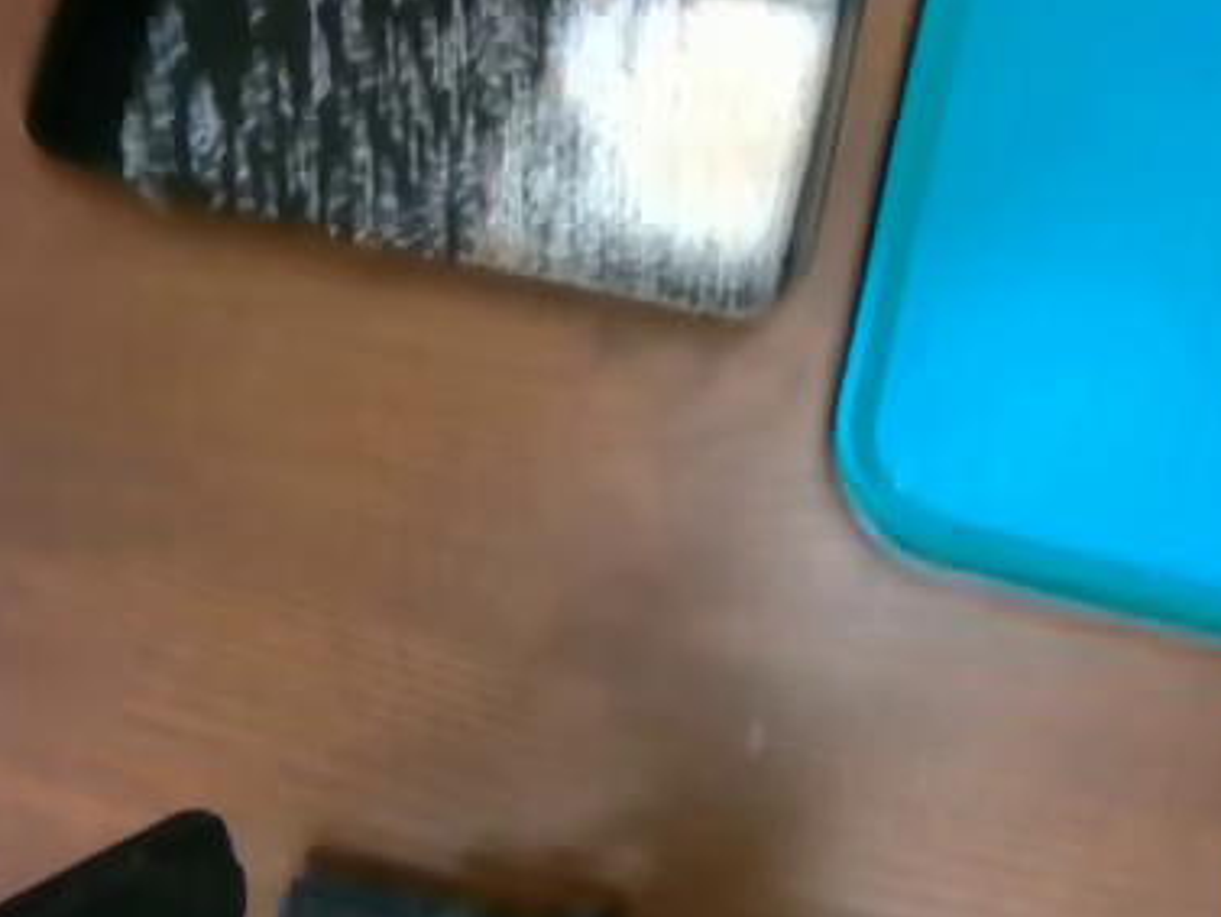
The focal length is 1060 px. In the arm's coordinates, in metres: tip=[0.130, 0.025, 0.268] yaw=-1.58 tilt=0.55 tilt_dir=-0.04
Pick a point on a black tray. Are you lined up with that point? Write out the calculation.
Black tray: pixel (471, 92)
Where the gripper would land: (726, 666)
Error right in the picture ≈ -0.097 m
Error up in the picture ≈ 0.206 m
Picture right, in the arm's axes = (cos(yaw), sin(yaw)) = (cos(-1.58), sin(-1.58)) = (-0.009, -1.000)
Picture up, in the arm's axes = (-sin(yaw), cos(yaw)) = (1.000, -0.009)
Move = error right × picture right + error up × picture up = -0.097 × (-0.009, -1.000) + 0.206 × (1.000, -0.009) = (0.207, 0.095) m
Goal = tip + move = (0.130, 0.025) + (0.207, 0.095) = (0.337, 0.120) m
Length of the move = √(0.207² + 0.095²) = 0.228 m
Lined up (within 0.02 m)? 0.228 ≥ 0.02, so no
